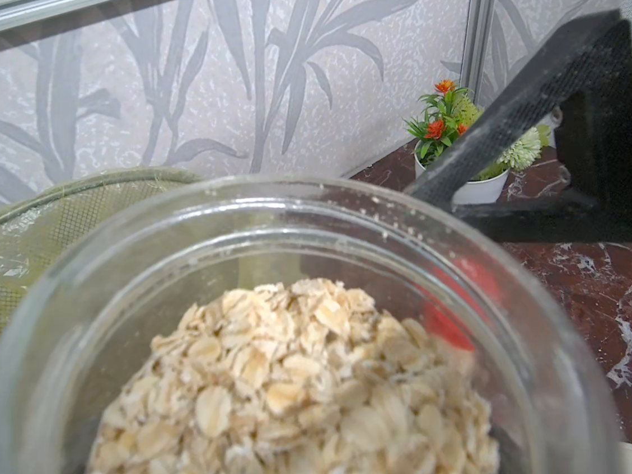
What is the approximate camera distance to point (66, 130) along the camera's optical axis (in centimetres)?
42.8

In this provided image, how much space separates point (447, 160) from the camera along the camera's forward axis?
111 mm

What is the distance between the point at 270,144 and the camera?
0.62m

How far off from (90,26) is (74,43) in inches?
0.96

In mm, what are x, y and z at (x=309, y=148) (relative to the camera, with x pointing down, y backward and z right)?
(-152, -670, -13)

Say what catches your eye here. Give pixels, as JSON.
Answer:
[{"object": "lidless wide jar", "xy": [24, 364]}]

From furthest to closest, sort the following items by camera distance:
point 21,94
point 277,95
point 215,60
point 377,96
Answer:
1. point 377,96
2. point 277,95
3. point 215,60
4. point 21,94

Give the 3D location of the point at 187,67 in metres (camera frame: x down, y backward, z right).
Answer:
(-0.210, -0.475, -0.170)

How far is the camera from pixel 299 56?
56.5 centimetres

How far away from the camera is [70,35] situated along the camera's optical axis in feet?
1.26

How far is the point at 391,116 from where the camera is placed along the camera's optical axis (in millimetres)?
756

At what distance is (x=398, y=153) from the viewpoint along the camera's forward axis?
754mm

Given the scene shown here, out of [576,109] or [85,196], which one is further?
[85,196]

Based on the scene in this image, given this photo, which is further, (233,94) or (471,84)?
(471,84)

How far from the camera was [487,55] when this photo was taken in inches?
30.85

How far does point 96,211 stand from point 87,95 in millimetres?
207

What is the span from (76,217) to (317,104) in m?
0.44

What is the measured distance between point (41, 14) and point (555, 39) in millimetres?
419
